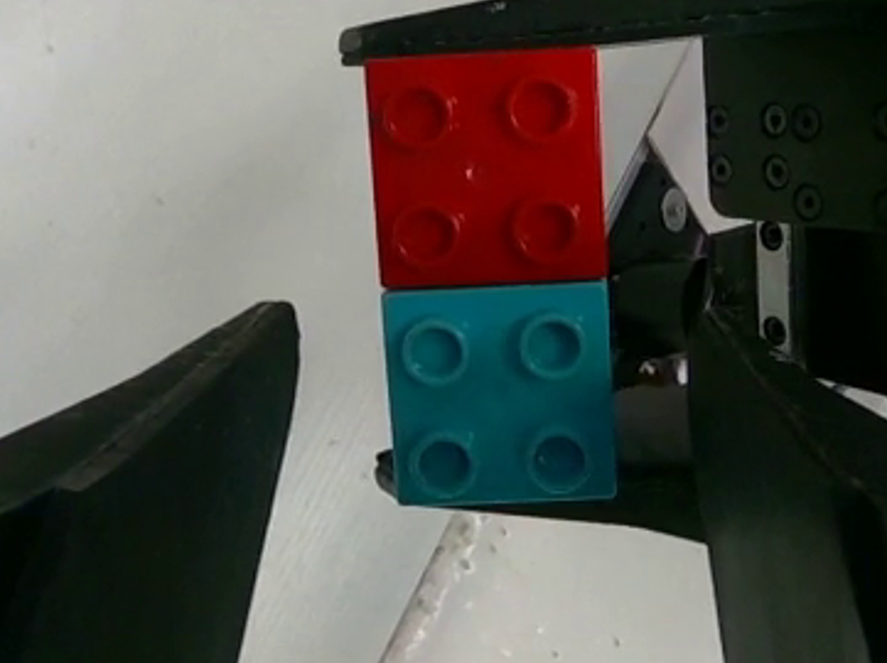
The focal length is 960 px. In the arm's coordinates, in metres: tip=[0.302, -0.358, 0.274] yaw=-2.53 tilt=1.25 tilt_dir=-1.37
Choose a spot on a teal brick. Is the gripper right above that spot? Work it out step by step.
Teal brick: pixel (497, 394)
Going straight down, the gripper lands at: (485, 325)
Error right in the picture ~ -0.010 m
Error up in the picture ~ -0.010 m
Picture right, in the arm's axes = (cos(yaw), sin(yaw)) = (cos(-2.53), sin(-2.53)) = (-0.819, -0.574)
Picture up, in the arm's axes = (-sin(yaw), cos(yaw)) = (0.574, -0.819)
Move = error right * picture right + error up * picture up = -0.010 * (-0.819, -0.574) + (-0.010) * (0.574, -0.819) = (0.002, 0.014) m
Goal = tip + move = (0.302, -0.358) + (0.002, 0.014) = (0.304, -0.344) m
Distance to move = sqrt(0.002**2 + 0.014**2) = 0.014 m
Lined up (within 0.02 m)? 0.014 < 0.02, so yes
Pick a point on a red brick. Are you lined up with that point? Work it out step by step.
Red brick: pixel (490, 173)
Going straight down, the gripper lands at: (485, 325)
Error right in the picture ~ -0.017 m
Error up in the picture ~ 0.019 m
Picture right, in the arm's axes = (cos(yaw), sin(yaw)) = (cos(-2.53), sin(-2.53)) = (-0.819, -0.574)
Picture up, in the arm's axes = (-sin(yaw), cos(yaw)) = (0.574, -0.819)
Move = error right * picture right + error up * picture up = -0.017 * (-0.819, -0.574) + 0.019 * (0.574, -0.819) = (0.025, -0.006) m
Goal = tip + move = (0.302, -0.358) + (0.025, -0.006) = (0.327, -0.364) m
Distance to move = sqrt(0.025**2 + (-0.006)**2) = 0.026 m
Lined up (within 0.02 m)? 0.026 >= 0.02, so no
